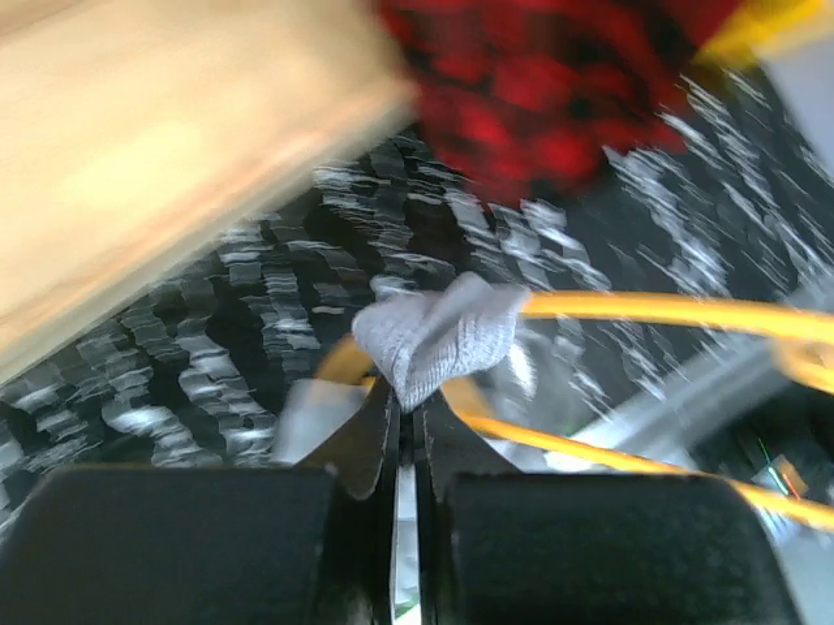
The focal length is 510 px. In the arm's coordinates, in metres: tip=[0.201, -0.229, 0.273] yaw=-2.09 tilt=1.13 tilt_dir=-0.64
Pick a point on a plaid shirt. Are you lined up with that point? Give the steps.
Plaid shirt: pixel (531, 83)
Spot straight below the gripper: (326, 420)
Offset right in the picture ~ 0.170 m
Offset up in the picture ~ 0.316 m
Picture right, in the arm's axes = (cos(yaw), sin(yaw)) = (cos(-2.09), sin(-2.09)) = (-0.496, -0.868)
Picture up, in the arm's axes = (-sin(yaw), cos(yaw)) = (0.868, -0.496)
Move = offset right * picture right + offset up * picture up = 0.170 * (-0.496, -0.868) + 0.316 * (0.868, -0.496) = (0.190, -0.304) m
New position = tip + move = (0.201, -0.229) + (0.190, -0.304) = (0.391, -0.533) m
Length of the move = sqrt(0.190**2 + (-0.304)**2) = 0.358 m
Lined up (within 0.02 m)? 0.358 >= 0.02, so no
